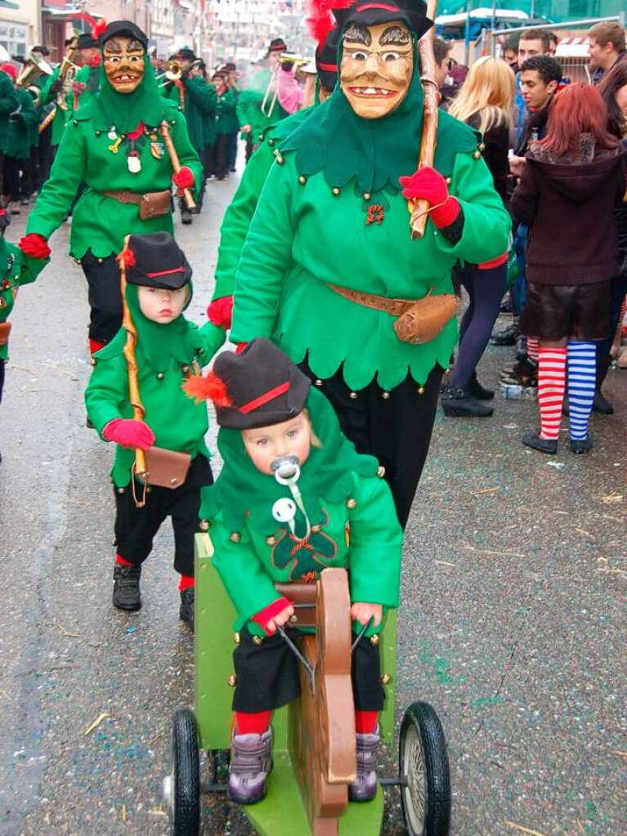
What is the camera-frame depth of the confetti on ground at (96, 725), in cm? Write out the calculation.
Opposite edges: (84, 734), (108, 713)
True size across the view ≈ 9.8 cm
Size in pixels = √((108 − 84)² + (734 − 713)²) = 32 px
Focal length ≈ 1040 px
Depth = focal length × true size ÷ size in pixels = 1040 × 9.8 ÷ 32 = 318.5 cm
